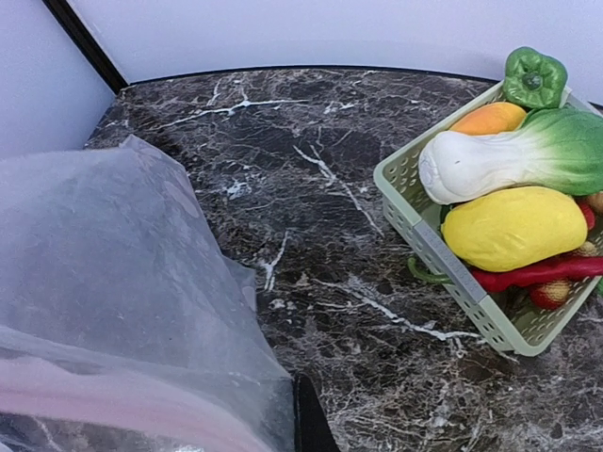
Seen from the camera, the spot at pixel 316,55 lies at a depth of 49.2 cm.
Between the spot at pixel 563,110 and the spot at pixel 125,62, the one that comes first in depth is the spot at pixel 563,110.
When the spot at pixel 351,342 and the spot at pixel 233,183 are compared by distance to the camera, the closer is the spot at pixel 351,342.
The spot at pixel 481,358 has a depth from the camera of 25.6 cm.
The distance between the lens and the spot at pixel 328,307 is 31.5 cm.
